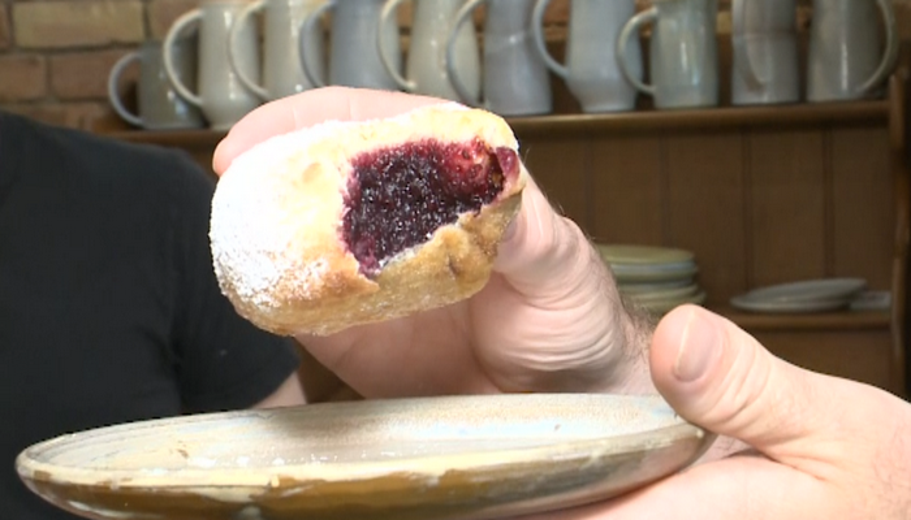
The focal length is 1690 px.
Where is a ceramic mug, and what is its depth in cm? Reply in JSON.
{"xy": [156, 89], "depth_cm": 221.0}
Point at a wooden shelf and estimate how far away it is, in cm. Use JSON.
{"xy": [614, 120], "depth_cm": 205.5}
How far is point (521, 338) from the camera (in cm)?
122.1
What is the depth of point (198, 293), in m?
1.642
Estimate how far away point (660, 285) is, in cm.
204.0
